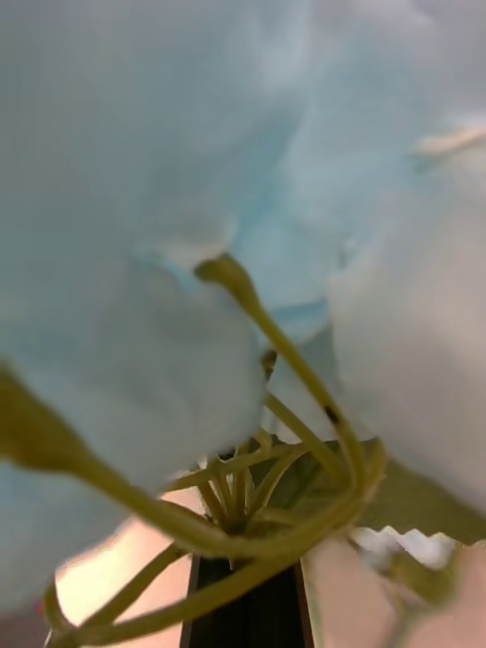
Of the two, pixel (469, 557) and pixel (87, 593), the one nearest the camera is pixel (469, 557).
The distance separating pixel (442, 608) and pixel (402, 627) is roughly 29 millimetres.
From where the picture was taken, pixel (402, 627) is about 250 millimetres away.
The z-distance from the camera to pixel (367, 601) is 268 millimetres.
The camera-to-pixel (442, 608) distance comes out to 242 millimetres.
